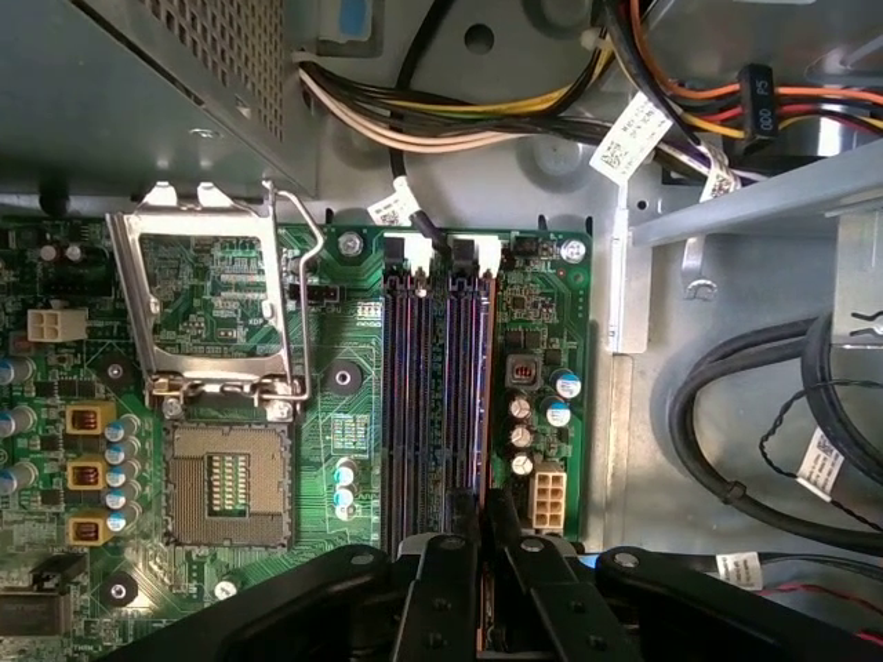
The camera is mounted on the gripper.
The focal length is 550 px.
Operator: Looking at the picture, what's the actual width of the processor socket? Tell me briefly.
Robot: Around 4 centimeters across.
Operator: How far back from the lens is the processor socket? Tell me briefly.
Robot: Roughly 18 centimeters.
Operator: How far is the motherboard near (545, 295) away from the processor socket near (222, 483)? Tell me briefly.
Robot: Just about 12 centimeters.
